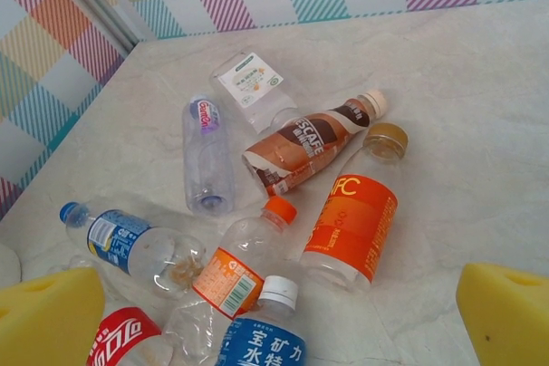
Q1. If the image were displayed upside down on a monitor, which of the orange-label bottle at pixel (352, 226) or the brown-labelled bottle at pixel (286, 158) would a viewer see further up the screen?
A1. the orange-label bottle

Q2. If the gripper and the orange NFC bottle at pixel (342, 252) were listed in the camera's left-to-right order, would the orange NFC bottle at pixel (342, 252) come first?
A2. no

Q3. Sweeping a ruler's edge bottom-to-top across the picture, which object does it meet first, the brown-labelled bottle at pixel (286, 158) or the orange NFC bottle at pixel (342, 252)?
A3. the orange NFC bottle

